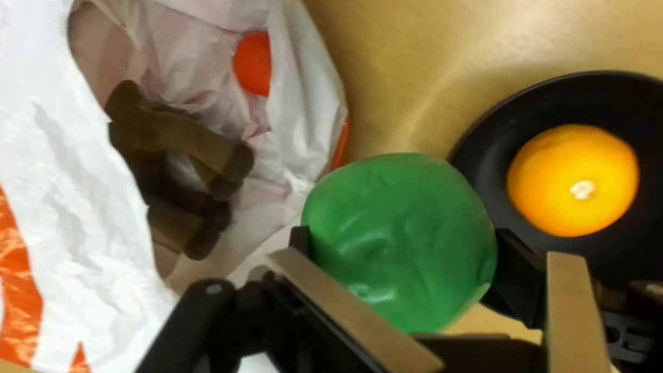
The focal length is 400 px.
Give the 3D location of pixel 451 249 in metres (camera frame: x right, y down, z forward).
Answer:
(0.041, 0.022, 0.137)

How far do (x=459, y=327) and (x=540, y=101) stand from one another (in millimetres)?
212

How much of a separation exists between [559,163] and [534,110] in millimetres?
47

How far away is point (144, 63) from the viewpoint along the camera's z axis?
1.078 feet

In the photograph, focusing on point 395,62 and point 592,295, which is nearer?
point 592,295

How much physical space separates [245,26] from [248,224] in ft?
0.55

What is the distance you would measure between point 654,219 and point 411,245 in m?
0.26

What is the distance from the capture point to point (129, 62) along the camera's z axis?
330 mm

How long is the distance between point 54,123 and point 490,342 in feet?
0.76

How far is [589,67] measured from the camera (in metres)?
0.28

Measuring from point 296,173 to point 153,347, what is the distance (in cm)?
20.8

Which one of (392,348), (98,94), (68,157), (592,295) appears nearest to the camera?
(392,348)

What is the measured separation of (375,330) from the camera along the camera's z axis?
0.09 metres

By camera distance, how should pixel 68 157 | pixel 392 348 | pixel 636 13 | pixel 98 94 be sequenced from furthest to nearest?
pixel 98 94, pixel 636 13, pixel 68 157, pixel 392 348

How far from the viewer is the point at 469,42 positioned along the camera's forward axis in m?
0.29

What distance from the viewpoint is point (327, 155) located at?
0.944ft

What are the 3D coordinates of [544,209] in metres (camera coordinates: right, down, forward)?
(0.143, 0.016, 0.269)

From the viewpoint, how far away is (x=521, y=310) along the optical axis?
5.38 inches

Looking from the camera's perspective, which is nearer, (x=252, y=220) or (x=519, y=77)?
(x=519, y=77)

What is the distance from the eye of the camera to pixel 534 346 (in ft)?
0.31

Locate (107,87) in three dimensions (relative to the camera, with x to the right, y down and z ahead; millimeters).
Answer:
(-190, -84, 338)

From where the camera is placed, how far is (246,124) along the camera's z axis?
0.33 m

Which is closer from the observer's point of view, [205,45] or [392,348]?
[392,348]
